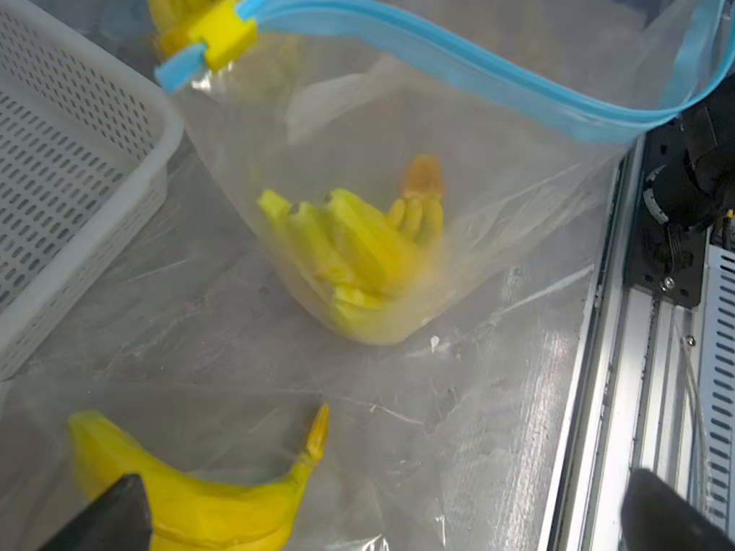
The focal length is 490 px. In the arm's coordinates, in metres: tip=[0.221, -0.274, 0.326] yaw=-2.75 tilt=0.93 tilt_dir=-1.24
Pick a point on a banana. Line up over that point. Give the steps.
Banana: at (224, 527)
Where the gripper would land: (355, 481)
Offset right in the image ≈ -0.080 m
Offset up in the image ≈ -0.022 m
Image right, in the arm's axes = (cos(yaw), sin(yaw)) = (cos(-2.75), sin(-2.75)) = (-0.924, -0.382)
Image up, in the arm's axes = (-sin(yaw), cos(yaw)) = (0.382, -0.924)
Move = offset right * image right + offset up * image up = -0.080 * (-0.924, -0.382) + (-0.022) * (0.382, -0.924) = (0.066, 0.051) m
Target = tip + move = (0.221, -0.274) + (0.066, 0.051) = (0.287, -0.223) m
Distance to move = sqrt(0.066^2 + 0.051^2) = 0.083 m
Lined up before moving (within 0.02 m)? 0.083 >= 0.02, so no
